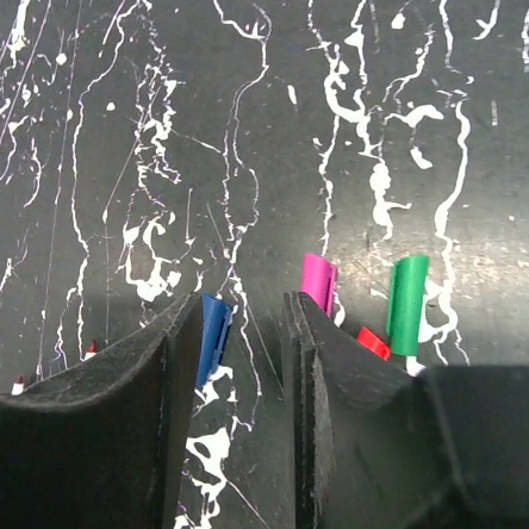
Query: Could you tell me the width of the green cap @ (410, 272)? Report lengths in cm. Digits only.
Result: 1.4
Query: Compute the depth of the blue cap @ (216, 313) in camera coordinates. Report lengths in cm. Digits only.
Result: 21.5
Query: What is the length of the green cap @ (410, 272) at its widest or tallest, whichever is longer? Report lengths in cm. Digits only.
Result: 4.1
